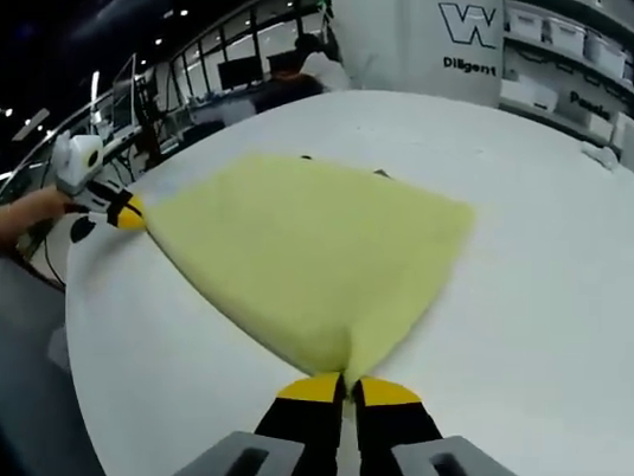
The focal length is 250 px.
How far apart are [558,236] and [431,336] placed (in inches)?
7.77

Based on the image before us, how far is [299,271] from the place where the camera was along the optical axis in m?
0.183

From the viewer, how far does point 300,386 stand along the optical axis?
0.088 meters

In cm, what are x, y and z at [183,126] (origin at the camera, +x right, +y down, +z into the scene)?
(-266.1, -223.0, 405.6)

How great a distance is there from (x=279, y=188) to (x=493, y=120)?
2.091ft

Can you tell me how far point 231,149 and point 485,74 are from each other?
2.439m

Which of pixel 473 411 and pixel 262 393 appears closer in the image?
pixel 473 411

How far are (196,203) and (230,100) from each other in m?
2.211

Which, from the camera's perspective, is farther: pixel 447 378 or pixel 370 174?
pixel 370 174

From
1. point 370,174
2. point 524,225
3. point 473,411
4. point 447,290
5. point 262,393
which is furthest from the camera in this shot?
point 370,174

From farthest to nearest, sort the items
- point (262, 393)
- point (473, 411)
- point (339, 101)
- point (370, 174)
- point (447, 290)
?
point (339, 101) → point (370, 174) → point (447, 290) → point (262, 393) → point (473, 411)

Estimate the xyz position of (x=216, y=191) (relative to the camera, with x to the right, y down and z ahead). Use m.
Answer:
(-0.139, -0.066, 0.321)

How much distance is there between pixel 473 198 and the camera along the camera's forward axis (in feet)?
0.774

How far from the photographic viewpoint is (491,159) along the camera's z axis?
312 mm

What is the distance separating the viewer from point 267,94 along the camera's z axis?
1976 mm

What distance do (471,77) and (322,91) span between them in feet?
4.681

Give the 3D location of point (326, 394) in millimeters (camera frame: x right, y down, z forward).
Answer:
(2, 60, 82)

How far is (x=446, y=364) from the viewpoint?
0.116m

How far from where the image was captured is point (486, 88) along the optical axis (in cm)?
164.6

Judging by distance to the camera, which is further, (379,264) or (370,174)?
(370,174)

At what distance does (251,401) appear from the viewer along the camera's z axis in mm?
119

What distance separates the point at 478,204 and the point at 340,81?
2081mm

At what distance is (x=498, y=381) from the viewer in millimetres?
98
